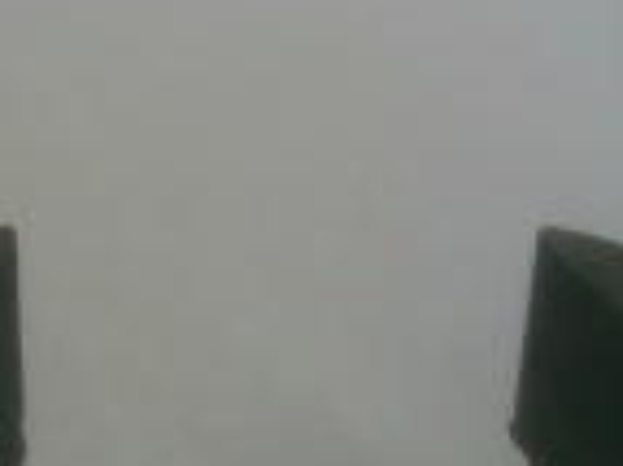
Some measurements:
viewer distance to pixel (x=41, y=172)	25.2 centimeters
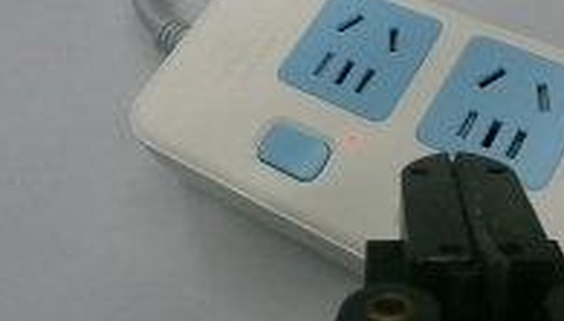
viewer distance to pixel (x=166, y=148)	17.1 centimeters
